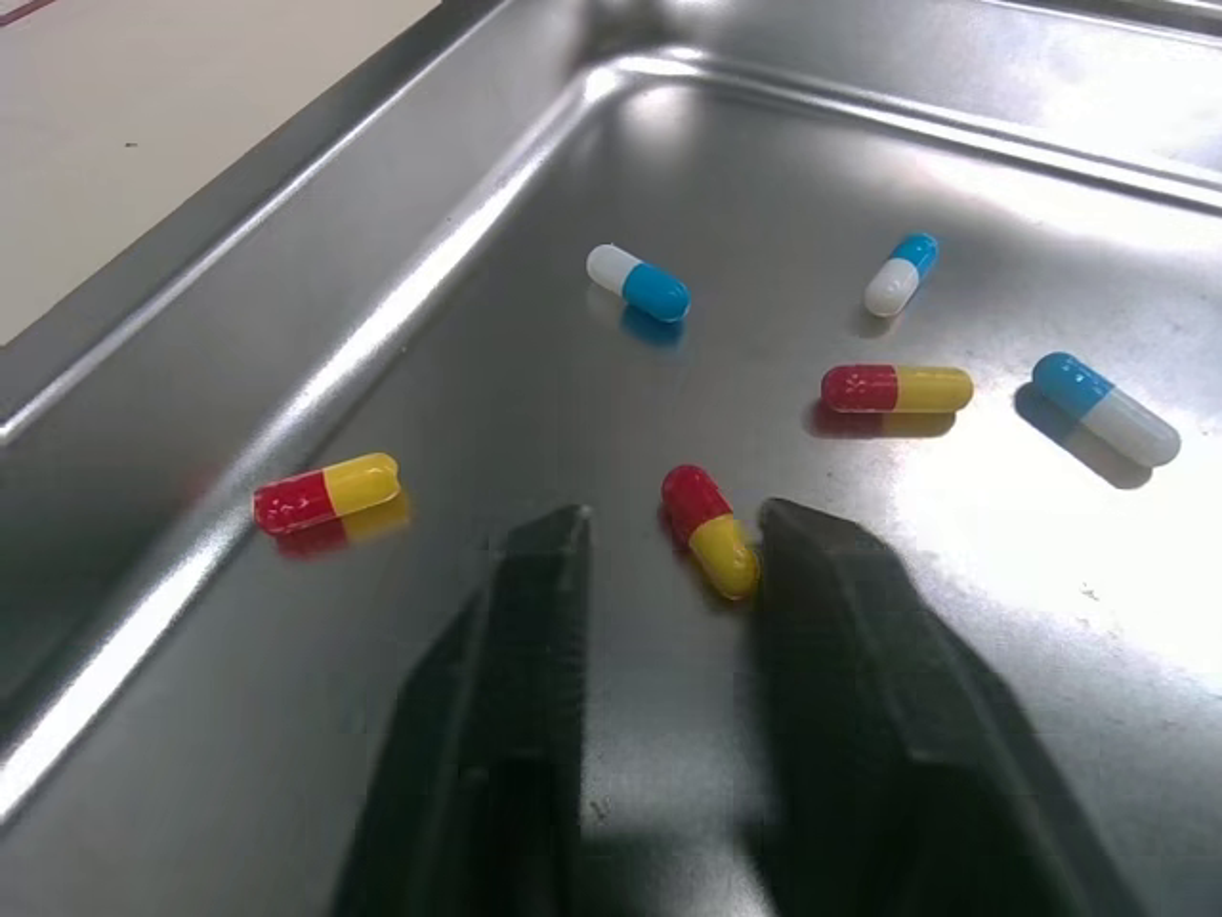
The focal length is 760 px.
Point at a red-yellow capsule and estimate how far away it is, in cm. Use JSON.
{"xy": [312, 497], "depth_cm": 10.3}
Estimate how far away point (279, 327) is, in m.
0.11
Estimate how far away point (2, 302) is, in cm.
12.4
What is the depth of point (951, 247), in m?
0.14
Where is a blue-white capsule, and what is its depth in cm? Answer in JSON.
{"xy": [613, 268], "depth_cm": 13.0}
